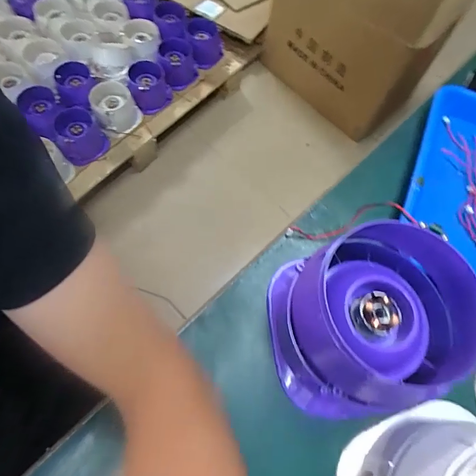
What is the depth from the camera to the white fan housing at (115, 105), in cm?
113.2
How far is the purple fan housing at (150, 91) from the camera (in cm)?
119.0
